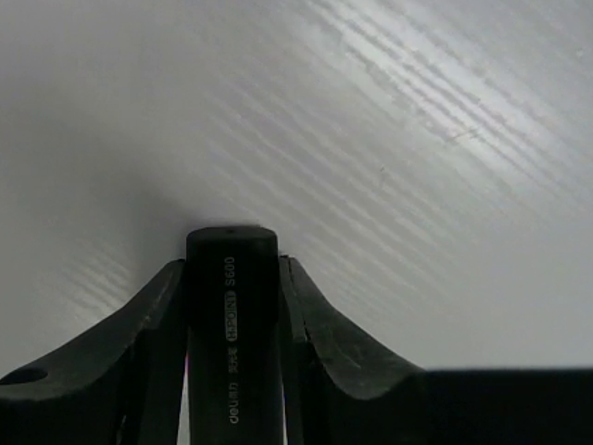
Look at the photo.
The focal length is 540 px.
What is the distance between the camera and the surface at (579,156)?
roughly 16.2 cm
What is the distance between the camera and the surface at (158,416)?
roughly 9.4 cm
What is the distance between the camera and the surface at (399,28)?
roughly 14.3 cm
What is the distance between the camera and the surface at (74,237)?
roughly 14.3 cm
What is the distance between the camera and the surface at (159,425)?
roughly 9.4 cm
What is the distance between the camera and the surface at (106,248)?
roughly 14.6 cm
